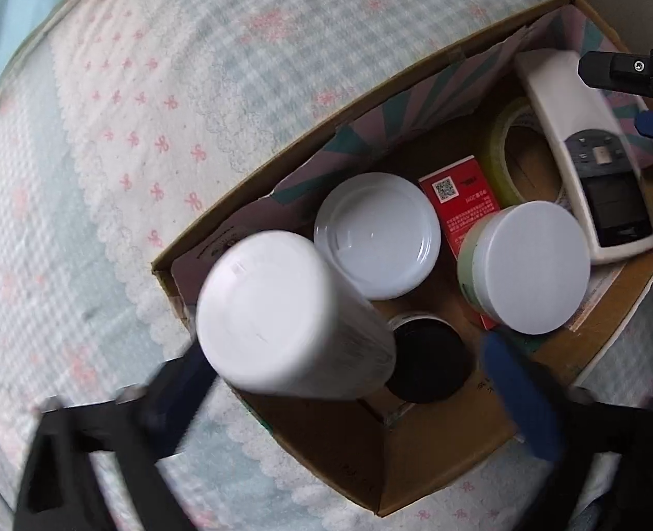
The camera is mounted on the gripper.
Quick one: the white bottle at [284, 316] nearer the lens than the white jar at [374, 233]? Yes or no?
Yes.
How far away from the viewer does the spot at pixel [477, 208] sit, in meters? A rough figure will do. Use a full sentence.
The z-distance from the camera to the spot at pixel [477, 208] is 0.18 m.
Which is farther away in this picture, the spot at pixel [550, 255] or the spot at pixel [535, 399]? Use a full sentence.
Looking at the spot at pixel [550, 255] and the spot at pixel [535, 399], the one further back is the spot at pixel [550, 255].
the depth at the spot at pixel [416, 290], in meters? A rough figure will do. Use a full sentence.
In camera coordinates, the spot at pixel [416, 290] has a depth of 0.22 m.
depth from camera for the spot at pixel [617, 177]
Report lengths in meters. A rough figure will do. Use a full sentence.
The range from the camera to the spot at pixel [617, 177] is 0.12 m.
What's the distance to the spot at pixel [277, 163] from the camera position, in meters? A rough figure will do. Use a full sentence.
Seen from the camera, the spot at pixel [277, 163] lies at a depth of 0.13 m.
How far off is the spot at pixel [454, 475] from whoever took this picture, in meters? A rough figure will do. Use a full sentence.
The distance from the camera to the spot at pixel [454, 475] is 0.13 m.
